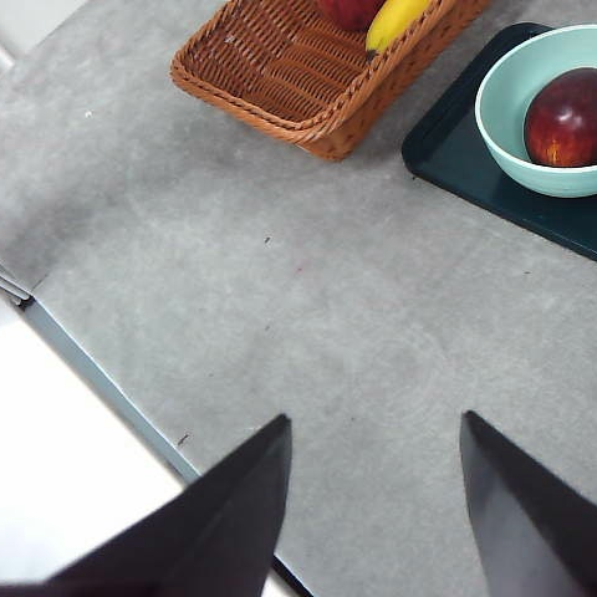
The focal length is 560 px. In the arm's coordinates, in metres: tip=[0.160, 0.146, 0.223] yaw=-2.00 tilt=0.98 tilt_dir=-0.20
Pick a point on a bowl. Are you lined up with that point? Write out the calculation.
Bowl: at (513, 93)
Going straight down, the gripper lands at: (499, 560)
Offset right in the image ≈ 0.047 m
Offset up in the image ≈ 0.283 m
Image right, in the arm's axes = (cos(yaw), sin(yaw)) = (cos(-2.00), sin(-2.00)) = (-0.416, -0.909)
Image up, in the arm's axes = (-sin(yaw), cos(yaw)) = (0.909, -0.416)
Move = offset right · image right + offset up · image up = 0.047 · (-0.416, -0.909) + 0.283 · (0.909, -0.416) = (0.238, -0.160) m
New position = tip + move = (0.160, 0.146) + (0.238, -0.160) = (0.398, -0.014) m
Distance to move = √(0.238² + (-0.160)²) = 0.287 m
Lined up (within 0.02 m)? 0.287 ≥ 0.02, so no
